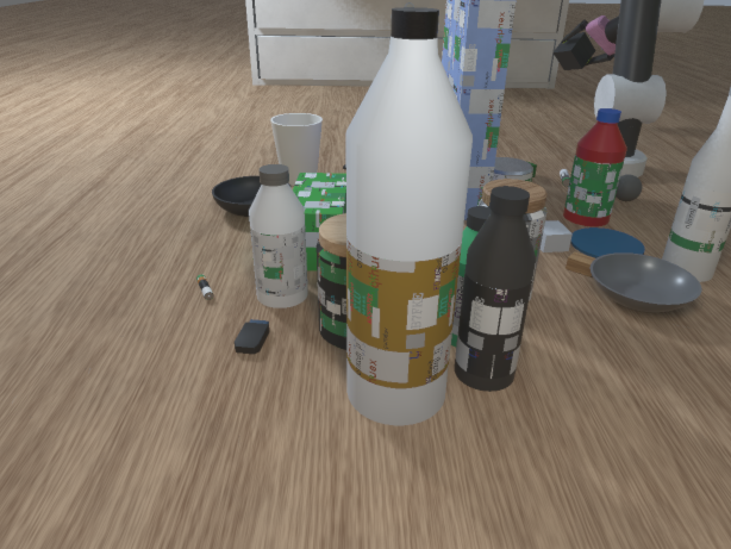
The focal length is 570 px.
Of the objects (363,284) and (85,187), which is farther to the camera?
(85,187)

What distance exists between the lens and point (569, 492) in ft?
1.357

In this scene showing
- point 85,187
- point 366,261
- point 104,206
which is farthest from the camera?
point 85,187

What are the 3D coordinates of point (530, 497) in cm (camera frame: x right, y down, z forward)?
(12.0, 16.1, 41.0)

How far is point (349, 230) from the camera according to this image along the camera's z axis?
16.30 inches

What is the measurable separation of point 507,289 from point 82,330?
1.398ft

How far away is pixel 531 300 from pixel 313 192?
0.972 ft

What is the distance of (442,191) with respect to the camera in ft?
1.224

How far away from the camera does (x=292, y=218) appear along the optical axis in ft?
1.894

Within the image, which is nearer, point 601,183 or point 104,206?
point 601,183

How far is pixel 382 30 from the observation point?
158.1 cm

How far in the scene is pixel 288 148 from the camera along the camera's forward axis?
2.977 feet

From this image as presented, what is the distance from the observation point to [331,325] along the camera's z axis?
54.5 centimetres

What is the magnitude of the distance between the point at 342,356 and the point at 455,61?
465 mm

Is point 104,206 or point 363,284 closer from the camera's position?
point 363,284

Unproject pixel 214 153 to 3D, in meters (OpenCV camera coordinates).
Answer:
(-0.290, -0.234, 1.092)

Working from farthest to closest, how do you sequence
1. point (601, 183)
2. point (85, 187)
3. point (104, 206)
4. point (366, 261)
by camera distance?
1. point (85, 187)
2. point (104, 206)
3. point (601, 183)
4. point (366, 261)

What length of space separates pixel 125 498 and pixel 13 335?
0.877 feet

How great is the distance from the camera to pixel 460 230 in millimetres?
407

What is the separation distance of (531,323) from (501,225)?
0.643ft

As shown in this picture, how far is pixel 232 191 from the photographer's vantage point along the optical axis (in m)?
0.876

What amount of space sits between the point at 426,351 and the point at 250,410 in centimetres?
16.3

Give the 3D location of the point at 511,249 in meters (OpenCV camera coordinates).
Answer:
(0.115, -0.020, 0.444)
